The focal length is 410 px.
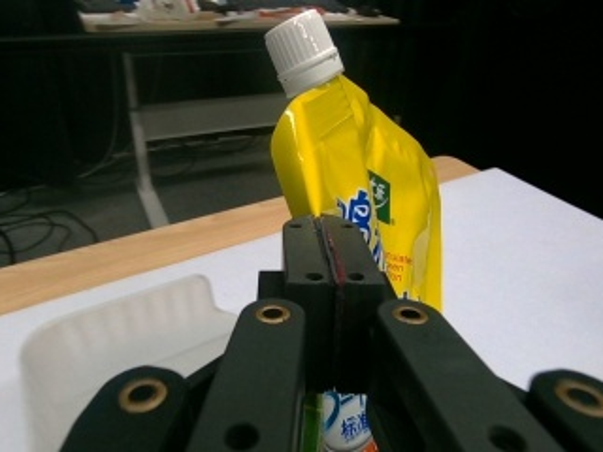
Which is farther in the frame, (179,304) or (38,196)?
(38,196)

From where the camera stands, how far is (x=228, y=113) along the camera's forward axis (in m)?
1.686

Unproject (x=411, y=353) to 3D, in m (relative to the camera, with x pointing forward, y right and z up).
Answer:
(0.063, 0.017, -0.019)

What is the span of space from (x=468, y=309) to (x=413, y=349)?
0.388 metres

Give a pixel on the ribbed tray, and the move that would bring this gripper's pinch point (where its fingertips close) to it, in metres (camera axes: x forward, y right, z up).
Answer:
(117, 334), offset (0.162, -0.130, -0.068)

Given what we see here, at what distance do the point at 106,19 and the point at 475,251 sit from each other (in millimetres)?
1132

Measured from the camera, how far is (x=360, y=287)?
3.09 inches

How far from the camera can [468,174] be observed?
0.679m

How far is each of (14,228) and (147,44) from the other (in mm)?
912

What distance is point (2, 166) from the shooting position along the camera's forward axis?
1546 mm

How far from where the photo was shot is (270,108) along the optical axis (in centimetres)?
176.6

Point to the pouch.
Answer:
(358, 161)

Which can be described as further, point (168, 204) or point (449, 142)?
point (168, 204)

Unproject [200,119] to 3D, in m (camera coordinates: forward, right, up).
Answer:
(1.636, -0.411, 0.432)

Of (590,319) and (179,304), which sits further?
(590,319)

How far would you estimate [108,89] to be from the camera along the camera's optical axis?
1.533 m

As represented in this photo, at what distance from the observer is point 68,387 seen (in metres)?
0.260

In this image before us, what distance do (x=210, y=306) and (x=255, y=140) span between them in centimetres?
194.3

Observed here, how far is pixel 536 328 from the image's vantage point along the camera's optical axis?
0.404m
